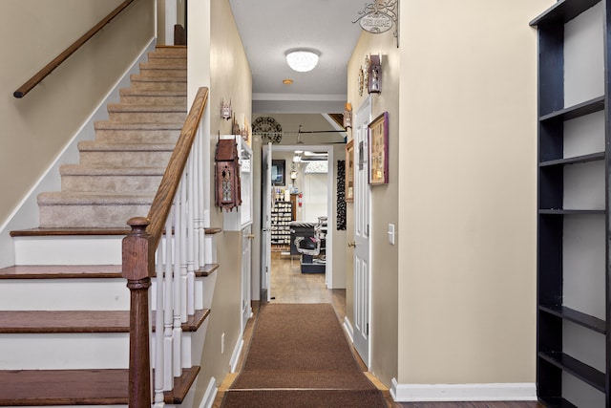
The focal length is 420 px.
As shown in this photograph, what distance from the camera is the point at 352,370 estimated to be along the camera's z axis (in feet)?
10.6

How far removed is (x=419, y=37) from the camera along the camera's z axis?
7.88ft

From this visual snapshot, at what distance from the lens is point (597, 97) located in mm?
1987

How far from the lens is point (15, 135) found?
7.39 feet

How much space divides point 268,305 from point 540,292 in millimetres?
3762

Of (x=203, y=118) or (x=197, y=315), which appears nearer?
(x=197, y=315)

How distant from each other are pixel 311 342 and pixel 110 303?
2352 mm

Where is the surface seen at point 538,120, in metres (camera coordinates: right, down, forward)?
(1.35, -0.48, 2.40)

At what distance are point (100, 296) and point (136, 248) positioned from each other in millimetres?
1038

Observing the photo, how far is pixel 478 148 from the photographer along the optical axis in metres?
2.41

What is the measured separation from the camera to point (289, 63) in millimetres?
4176

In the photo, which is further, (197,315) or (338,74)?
(338,74)

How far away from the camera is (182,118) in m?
3.51

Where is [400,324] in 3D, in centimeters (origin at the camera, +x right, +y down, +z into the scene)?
(55, 69, 239)

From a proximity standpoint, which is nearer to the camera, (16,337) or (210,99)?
(16,337)

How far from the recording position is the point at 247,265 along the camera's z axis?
15.3 ft

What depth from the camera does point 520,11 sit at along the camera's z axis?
242 cm

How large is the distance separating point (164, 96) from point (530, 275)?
326cm

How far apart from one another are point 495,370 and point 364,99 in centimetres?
223

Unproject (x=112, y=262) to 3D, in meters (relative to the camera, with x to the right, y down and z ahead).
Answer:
(-1.06, 0.32, 2.29)

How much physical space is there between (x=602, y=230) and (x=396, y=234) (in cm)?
102

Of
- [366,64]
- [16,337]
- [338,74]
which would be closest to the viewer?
[16,337]

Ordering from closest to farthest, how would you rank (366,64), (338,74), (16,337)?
(16,337) < (366,64) < (338,74)
